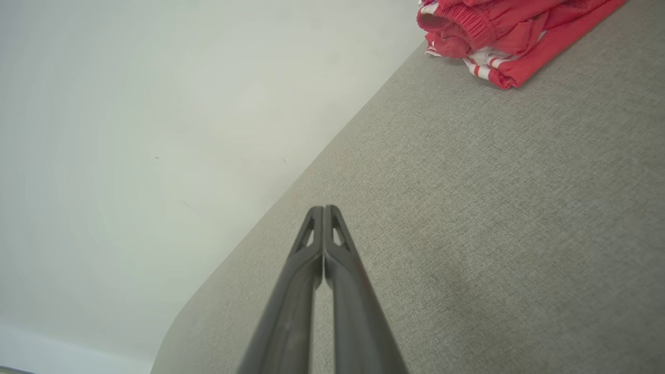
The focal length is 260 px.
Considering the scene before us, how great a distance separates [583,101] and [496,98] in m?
0.063

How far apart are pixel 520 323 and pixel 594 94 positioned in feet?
0.504

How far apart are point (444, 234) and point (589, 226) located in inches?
3.08

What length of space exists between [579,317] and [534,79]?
0.576 ft

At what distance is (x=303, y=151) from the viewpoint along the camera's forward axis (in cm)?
64.0

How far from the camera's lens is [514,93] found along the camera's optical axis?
20.5 centimetres

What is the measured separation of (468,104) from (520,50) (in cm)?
5.6

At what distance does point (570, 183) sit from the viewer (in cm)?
14.2

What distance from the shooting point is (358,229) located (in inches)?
9.92

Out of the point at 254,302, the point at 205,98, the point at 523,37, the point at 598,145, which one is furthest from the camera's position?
the point at 205,98

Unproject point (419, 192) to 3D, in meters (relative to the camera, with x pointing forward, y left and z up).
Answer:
(0.221, -0.077, -0.006)

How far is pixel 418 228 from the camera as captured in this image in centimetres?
20.2

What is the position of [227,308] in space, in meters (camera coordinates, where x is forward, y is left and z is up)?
(0.389, 0.156, -0.189)

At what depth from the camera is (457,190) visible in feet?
0.637

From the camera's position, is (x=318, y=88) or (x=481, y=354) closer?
(x=481, y=354)

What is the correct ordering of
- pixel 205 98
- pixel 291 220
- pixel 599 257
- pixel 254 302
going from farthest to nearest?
pixel 205 98 → pixel 291 220 → pixel 254 302 → pixel 599 257

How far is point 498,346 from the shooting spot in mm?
129

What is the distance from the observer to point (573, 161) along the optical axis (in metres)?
0.147

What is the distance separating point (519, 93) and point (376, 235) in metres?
0.166

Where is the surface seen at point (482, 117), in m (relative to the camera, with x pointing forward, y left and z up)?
(0.217, -0.131, 0.059)

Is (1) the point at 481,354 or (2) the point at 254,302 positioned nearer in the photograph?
(1) the point at 481,354

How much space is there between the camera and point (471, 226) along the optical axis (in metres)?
0.171

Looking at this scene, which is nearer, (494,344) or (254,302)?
(494,344)
